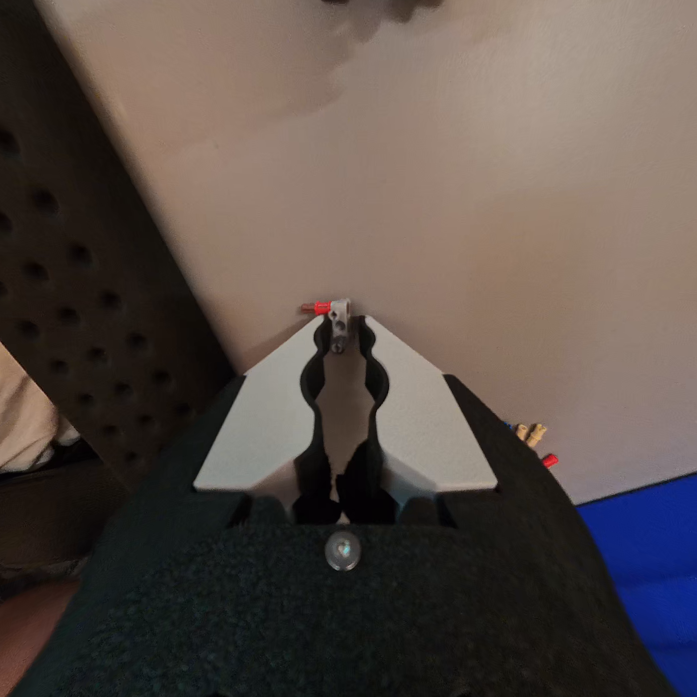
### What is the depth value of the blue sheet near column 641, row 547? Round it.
about 7in

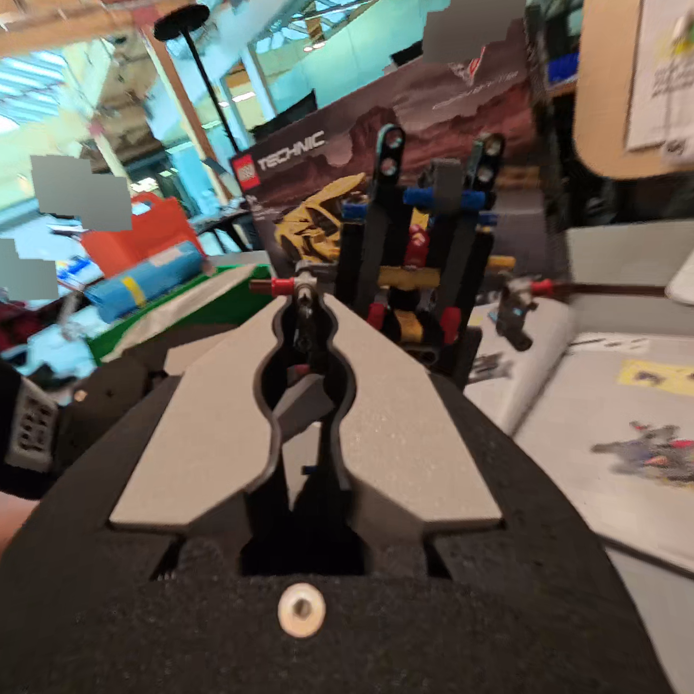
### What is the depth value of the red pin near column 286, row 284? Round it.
about 5in

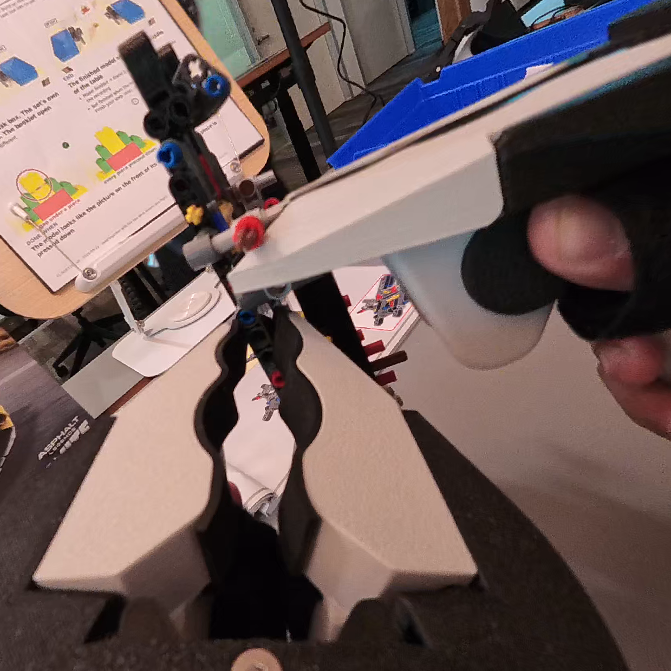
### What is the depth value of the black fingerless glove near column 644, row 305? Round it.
about 4in

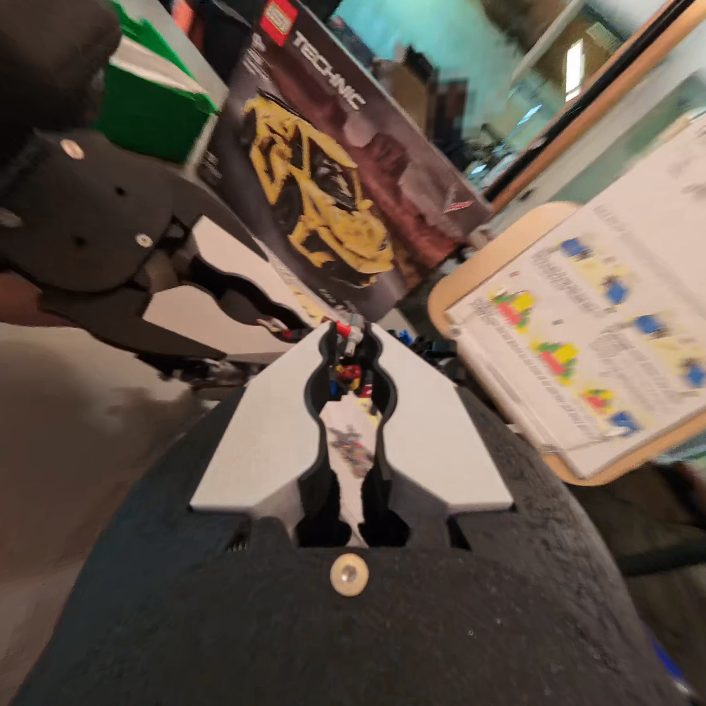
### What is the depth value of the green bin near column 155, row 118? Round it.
about 17in

